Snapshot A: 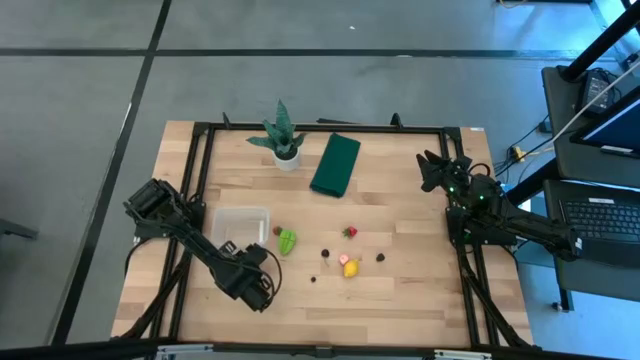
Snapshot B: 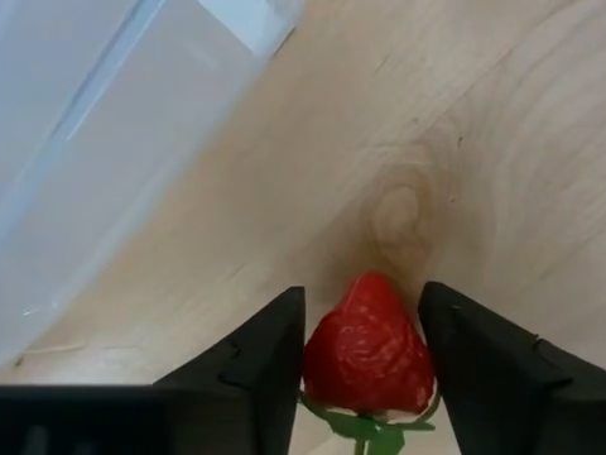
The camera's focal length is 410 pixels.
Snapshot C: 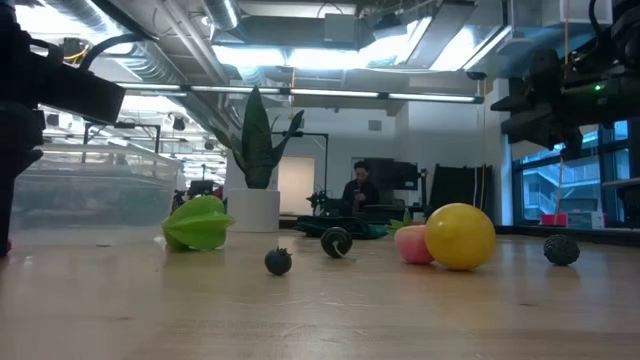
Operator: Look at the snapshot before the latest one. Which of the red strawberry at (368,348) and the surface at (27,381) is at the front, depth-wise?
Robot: the red strawberry at (368,348)
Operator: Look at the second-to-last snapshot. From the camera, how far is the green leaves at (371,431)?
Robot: around 8.9 cm
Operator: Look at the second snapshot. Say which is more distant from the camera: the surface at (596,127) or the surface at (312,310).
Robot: the surface at (312,310)
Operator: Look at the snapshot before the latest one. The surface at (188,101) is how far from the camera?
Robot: around 11.4 cm
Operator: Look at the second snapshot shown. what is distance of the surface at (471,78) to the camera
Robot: around 9.4 cm
